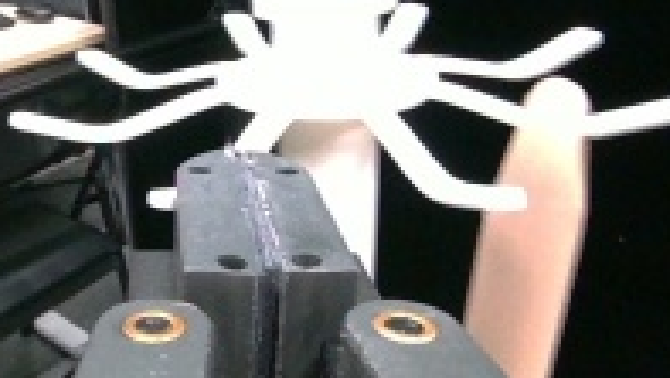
Tell me by how much the spot at 579,315 is farther from the camera than the crown at 335,63.
Answer:
approx. 1.25 m
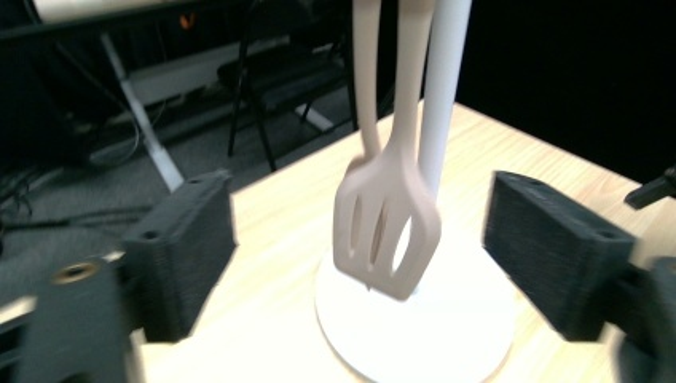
Tell me by how much the spot at 134,217 is farther from the camera than the spot at 608,153.
Answer:
approx. 0.21 m
